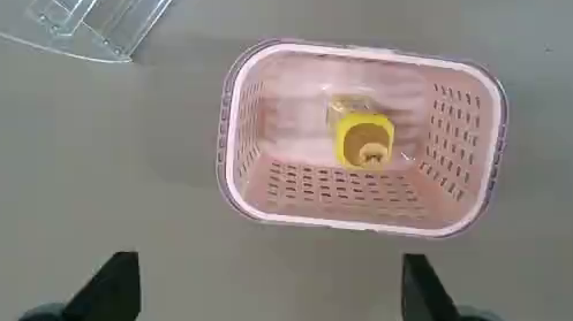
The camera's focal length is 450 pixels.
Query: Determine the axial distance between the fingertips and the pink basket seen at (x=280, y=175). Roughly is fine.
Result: 43 cm
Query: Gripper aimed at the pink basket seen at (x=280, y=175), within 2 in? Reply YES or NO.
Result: NO
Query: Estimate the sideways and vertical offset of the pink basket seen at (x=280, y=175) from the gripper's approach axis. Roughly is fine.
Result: left by 2 cm and down by 8 cm
